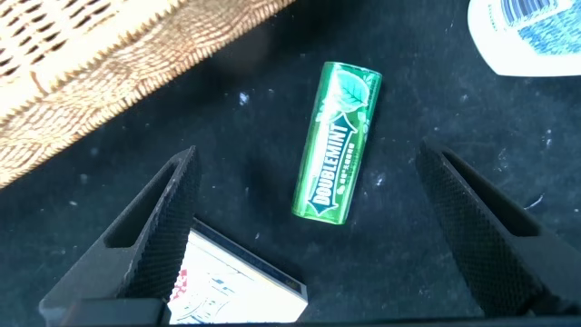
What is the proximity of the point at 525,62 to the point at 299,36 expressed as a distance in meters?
0.11

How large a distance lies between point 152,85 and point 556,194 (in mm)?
238

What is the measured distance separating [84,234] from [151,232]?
0.12 meters

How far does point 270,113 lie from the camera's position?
164mm

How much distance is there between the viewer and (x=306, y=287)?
17.5cm

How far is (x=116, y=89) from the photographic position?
0.14 metres

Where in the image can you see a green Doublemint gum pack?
(338,142)

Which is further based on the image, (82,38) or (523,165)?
(523,165)

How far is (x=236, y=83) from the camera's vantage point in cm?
16.2

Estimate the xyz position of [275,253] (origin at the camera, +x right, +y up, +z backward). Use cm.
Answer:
(-0.5, -5.4, -17.3)

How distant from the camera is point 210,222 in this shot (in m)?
0.17

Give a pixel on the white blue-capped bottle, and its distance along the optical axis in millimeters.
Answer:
[532, 36], 128 millimeters

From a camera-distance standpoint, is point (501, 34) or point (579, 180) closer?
point (501, 34)

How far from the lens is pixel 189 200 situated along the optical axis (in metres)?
0.11

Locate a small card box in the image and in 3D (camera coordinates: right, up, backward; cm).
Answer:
[238,283], at (-2.5, -6.5, -15.8)

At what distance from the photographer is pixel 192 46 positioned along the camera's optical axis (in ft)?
0.47

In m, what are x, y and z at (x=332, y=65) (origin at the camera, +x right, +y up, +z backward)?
(0.024, 0.048, -0.146)

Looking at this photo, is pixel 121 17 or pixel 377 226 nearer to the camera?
pixel 121 17

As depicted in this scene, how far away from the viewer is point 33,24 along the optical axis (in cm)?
15.1
